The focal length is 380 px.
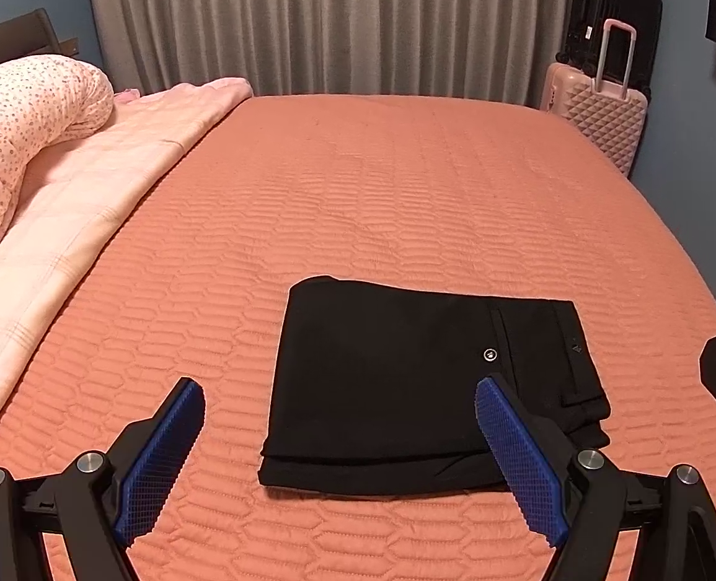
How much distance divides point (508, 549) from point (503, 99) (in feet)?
5.550

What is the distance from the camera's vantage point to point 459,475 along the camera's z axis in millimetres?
313

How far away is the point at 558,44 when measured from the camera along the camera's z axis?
1.202 metres

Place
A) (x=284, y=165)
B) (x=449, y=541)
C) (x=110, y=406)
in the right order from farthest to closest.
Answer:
1. (x=284, y=165)
2. (x=110, y=406)
3. (x=449, y=541)

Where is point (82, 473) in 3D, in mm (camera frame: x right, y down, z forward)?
(-65, 45, 66)

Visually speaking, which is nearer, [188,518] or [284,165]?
[188,518]

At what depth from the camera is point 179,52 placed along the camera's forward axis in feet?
4.620

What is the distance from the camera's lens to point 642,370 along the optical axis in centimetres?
39.6

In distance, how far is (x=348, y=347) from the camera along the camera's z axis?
40.7 cm

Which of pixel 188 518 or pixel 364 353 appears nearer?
pixel 188 518

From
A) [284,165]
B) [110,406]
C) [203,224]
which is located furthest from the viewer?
[284,165]

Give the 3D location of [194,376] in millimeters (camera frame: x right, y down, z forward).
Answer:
(-189, 101, 410)

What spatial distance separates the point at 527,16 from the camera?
116.1 cm

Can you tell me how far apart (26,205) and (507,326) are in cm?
98.1

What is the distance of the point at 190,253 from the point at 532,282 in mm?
526

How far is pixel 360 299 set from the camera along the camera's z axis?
1.512 feet

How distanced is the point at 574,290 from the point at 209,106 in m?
1.051

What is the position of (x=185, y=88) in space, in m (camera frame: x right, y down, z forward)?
(-0.618, -0.728, 1.146)

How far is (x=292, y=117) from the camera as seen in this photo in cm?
100.1

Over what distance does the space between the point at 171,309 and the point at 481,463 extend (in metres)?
0.427

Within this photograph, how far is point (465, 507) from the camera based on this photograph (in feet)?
0.997

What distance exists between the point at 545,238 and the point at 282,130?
0.698 meters

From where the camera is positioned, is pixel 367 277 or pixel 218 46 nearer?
pixel 367 277
